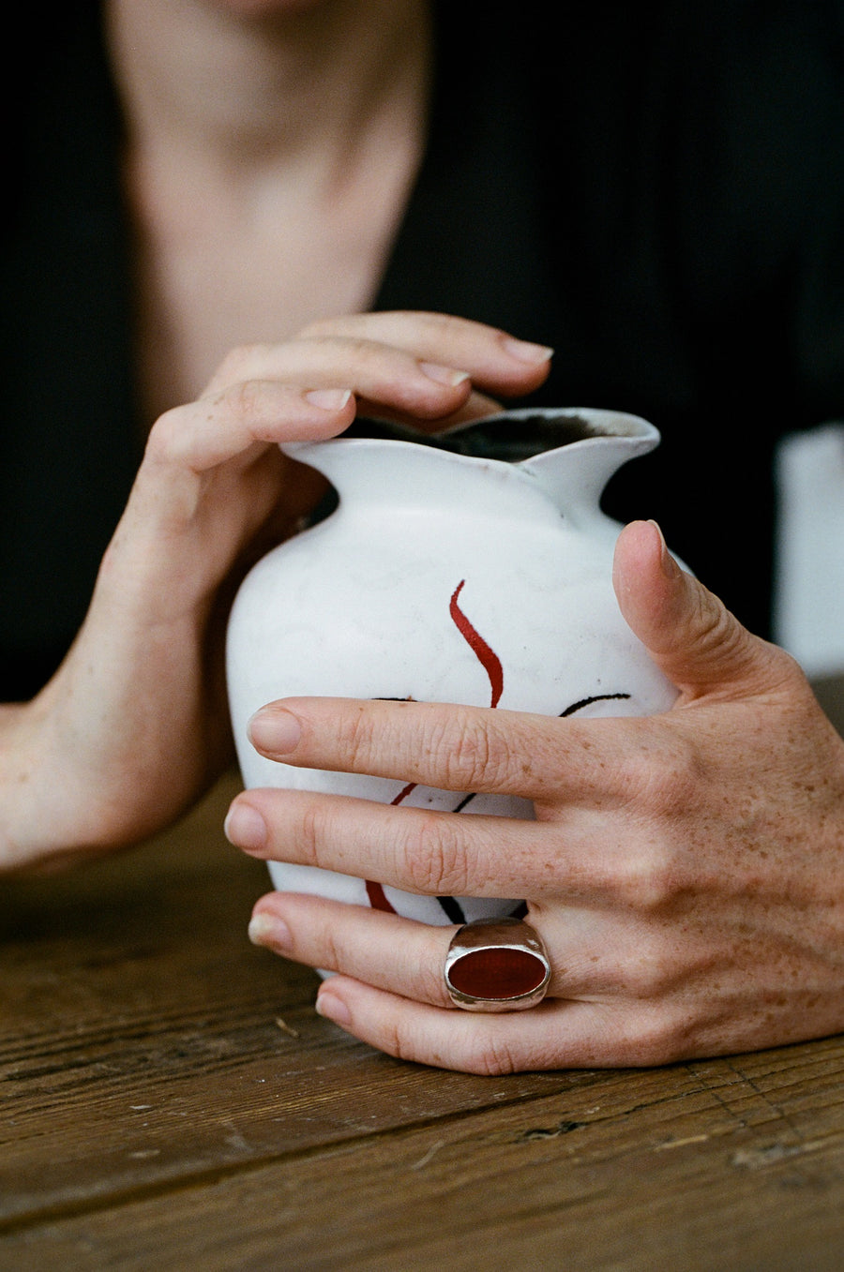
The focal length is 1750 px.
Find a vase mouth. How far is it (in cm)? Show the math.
Position in the image: (502, 433)
Edges: (283, 445), (655, 427)
Apparent size = √((655 - 283)² + (445 - 427)²) = 372 px
Real size ≈ 9.0 cm
Distance from the camera = focal length · real size / apparent size = 1750 · 9.0 / 372 = 42.3 cm
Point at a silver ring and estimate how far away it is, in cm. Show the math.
Position in the image: (497, 965)
Edges: (444, 971), (549, 963)
Apparent size = √((549 - 444)² + (971 - 963)²) = 105 px
Real size ≈ 2.2 cm
Distance from the camera = focal length · real size / apparent size = 1750 · 2.2 / 105 = 36.7 cm
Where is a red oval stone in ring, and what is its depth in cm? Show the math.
Position in the image: (497, 973)
Edges: (448, 975), (545, 971)
Apparent size = √((545 - 448)² + (975 - 971)²) = 97 px
Real size ≈ 2.0 cm
Distance from the camera = focal length · real size / apparent size = 1750 · 2.0 / 97 = 36.1 cm
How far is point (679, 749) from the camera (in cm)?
36.7
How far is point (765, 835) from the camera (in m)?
0.377
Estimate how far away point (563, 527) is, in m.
0.390
